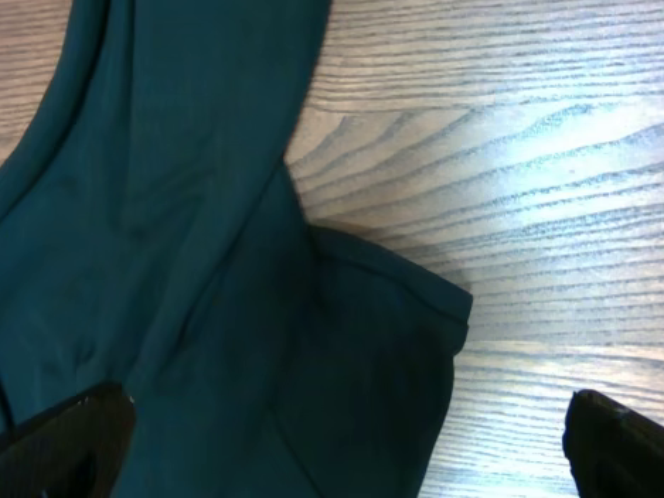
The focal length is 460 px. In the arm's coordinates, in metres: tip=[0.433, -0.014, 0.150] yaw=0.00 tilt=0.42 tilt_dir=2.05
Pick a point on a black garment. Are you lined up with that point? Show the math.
Black garment: pixel (136, 270)
Going straight down, the gripper lands at: (404, 287)
Offset right in the image ≈ -0.145 m
Offset up in the image ≈ 0.005 m
Image right, in the arm's axes = (cos(yaw), sin(yaw)) = (cos(0.00), sin(0.00)) = (1.000, 0.000)
Image up, in the arm's axes = (-sin(yaw), cos(yaw)) = (0.000, 1.000)
Move = offset right × image right + offset up × image up = -0.145 × (1.000, 0.000) + 0.005 × (0.000, 1.000) = (-0.145, 0.005) m
Goal = tip + move = (0.433, -0.014) + (-0.145, 0.005) = (0.288, -0.009) m
Distance to move = √((-0.145)² + 0.005²) = 0.145 m
Lined up (within 0.02 m)? 0.145 ≥ 0.02, so no
